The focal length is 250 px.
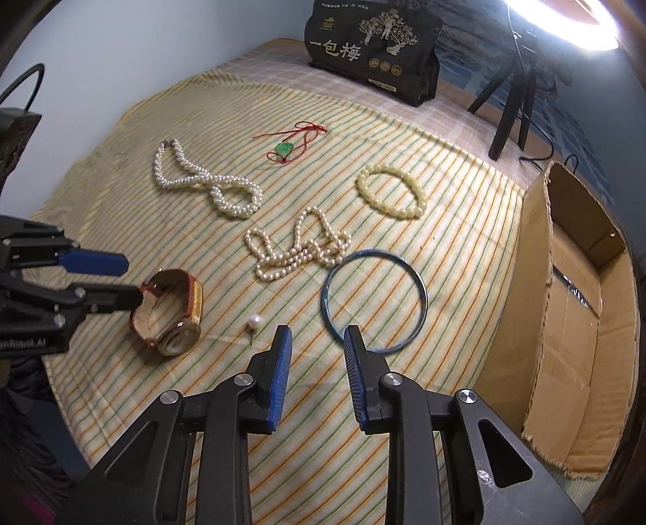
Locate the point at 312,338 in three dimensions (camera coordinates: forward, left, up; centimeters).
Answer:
(14.5, 0.3, -4.2)

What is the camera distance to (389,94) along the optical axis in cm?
28.6

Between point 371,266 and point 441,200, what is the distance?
0.314ft

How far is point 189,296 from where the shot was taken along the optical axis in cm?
14.0

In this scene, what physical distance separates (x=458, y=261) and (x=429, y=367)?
8.2cm

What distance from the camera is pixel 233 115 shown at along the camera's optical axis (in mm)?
252

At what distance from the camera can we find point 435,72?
23.9 cm

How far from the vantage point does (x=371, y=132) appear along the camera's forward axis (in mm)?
231

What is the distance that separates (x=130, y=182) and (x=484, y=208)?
371mm

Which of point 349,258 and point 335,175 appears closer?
point 349,258

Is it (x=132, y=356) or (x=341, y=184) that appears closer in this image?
(x=132, y=356)

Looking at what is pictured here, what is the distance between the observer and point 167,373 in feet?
0.439

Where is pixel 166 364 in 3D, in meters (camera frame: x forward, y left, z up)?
(0.137, 0.102, -0.065)

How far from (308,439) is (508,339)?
0.432 ft

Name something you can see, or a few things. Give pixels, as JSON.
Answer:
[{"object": "thin pearl strand", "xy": [297, 247]}, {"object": "yellow bead bracelet", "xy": [392, 191]}, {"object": "black bag", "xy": [371, 52]}, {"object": "blue bangle", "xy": [374, 299]}, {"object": "cardboard box", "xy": [573, 307]}]

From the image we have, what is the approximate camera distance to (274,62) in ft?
1.142

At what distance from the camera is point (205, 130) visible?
0.787 feet

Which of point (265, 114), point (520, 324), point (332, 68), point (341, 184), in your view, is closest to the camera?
point (520, 324)
